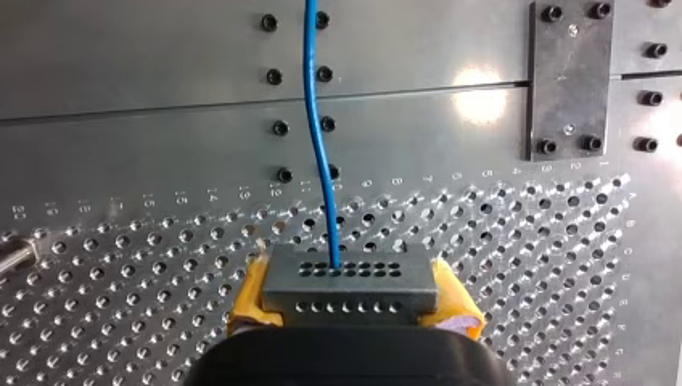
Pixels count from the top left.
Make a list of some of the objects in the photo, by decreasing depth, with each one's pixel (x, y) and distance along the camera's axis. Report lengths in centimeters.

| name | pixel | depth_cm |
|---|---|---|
| black bolt | [650, 145] | 32.4 |
| black bolt | [594, 143] | 31.6 |
| black bolt | [652, 98] | 31.3 |
| gray metal plate | [152, 224] | 31.2 |
| black bolt | [546, 147] | 31.1 |
| black bolt | [285, 176] | 31.0 |
| black bolt | [655, 50] | 30.6 |
| black bolt | [328, 124] | 30.4 |
| black bolt | [280, 127] | 30.3 |
| gray metal plate | [571, 57] | 30.3 |
| black bolt | [324, 73] | 29.6 |
| black bolt | [274, 78] | 29.5 |
| black bolt | [322, 18] | 28.7 |
| black bolt | [269, 23] | 28.7 |

